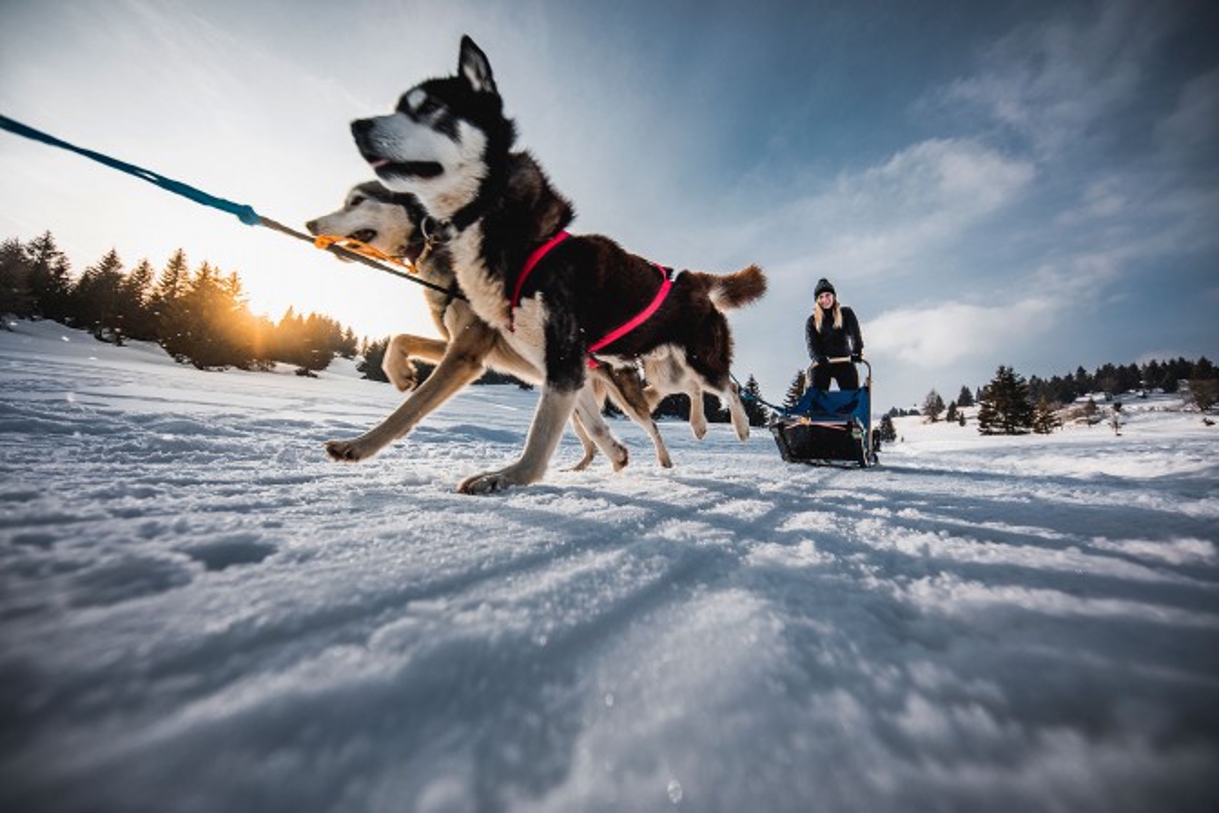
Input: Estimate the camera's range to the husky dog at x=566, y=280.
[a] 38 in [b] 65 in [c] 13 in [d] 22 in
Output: [a]
